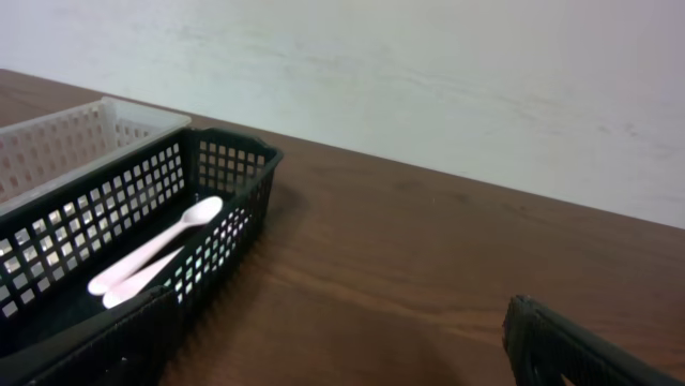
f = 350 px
Input: sideways offset the white basket at pixel (50,144) vs gripper
Tell me briefly.
Output: Around 0.298 meters to the left.
Input: how far do I still have to push forward to be even with the white basket at pixel (50,144)
Tell me briefly.
Output: 0.267 meters ahead.
Input: left or right of the gripper, the white spoon at pixel (101,280)? Tell me briefly.
Output: Looks like left.
Input: Right or left: which way to slide the gripper toward the black basket at pixel (70,232)? Tell me briefly.
Output: Left, as far as I can tell.
Input: What forward advance puts the fingertips level with the white spoon at pixel (101,280)? Tell me briefly.
Output: 0.143 meters.
Input: How far forward must the end effector still travel before its fingertips draw level with the black basket at pixel (70,232)? Tell me briefly.
Output: Approx. 0.158 meters.
